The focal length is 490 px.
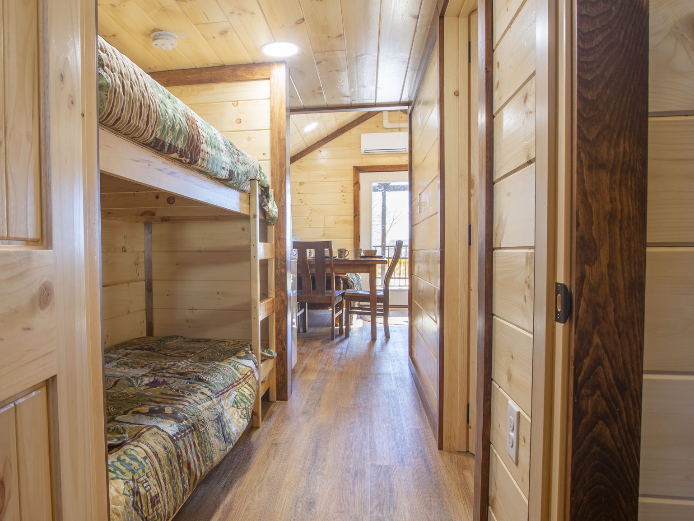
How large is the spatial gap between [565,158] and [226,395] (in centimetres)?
148

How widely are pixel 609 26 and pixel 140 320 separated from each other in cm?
268

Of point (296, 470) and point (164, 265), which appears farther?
point (164, 265)

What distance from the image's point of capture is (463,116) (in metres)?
2.32

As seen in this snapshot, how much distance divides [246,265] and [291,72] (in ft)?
4.02

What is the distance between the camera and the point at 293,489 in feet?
6.06

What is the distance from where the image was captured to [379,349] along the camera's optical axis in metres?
4.49

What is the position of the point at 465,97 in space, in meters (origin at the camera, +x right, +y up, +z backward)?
(0.49, 0.72, -2.32)

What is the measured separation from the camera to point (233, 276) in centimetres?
283

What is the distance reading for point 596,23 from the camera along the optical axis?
2.66 feet

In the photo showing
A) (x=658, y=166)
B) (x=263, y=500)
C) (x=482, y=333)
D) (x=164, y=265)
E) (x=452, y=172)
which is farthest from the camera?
(x=164, y=265)

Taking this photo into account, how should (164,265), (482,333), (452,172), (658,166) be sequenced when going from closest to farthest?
(658,166), (482,333), (452,172), (164,265)

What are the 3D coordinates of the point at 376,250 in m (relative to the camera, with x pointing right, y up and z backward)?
(0.34, 0.13, -6.82)

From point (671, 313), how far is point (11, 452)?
3.14 ft

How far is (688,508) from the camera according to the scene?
0.88 meters

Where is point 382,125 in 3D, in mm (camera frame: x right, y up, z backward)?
(403, 1764, -6691)

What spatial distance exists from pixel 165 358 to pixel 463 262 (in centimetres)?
143

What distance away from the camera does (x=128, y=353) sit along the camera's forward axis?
7.45 ft

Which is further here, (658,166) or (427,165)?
(427,165)

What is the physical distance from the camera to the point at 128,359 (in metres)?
2.11

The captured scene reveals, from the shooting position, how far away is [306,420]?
8.56 ft

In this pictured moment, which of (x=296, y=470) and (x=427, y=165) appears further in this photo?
(x=427, y=165)

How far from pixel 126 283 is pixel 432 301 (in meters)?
1.75
